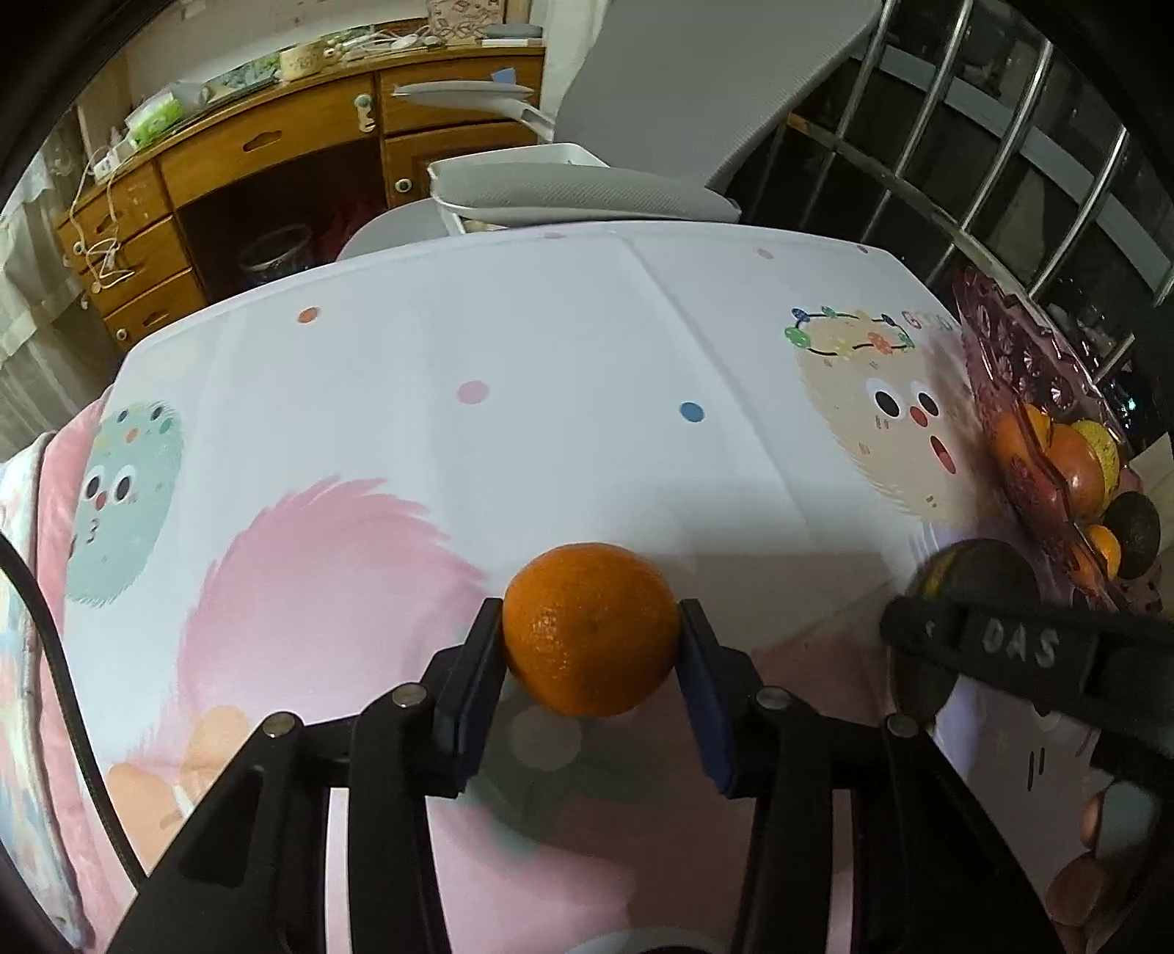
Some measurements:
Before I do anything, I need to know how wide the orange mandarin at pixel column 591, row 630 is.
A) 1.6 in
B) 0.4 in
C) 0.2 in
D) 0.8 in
A
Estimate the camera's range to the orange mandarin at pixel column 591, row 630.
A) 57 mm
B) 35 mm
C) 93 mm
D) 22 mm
C
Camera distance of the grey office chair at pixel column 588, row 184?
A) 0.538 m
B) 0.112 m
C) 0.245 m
C
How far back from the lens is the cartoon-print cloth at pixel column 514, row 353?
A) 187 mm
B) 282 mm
A
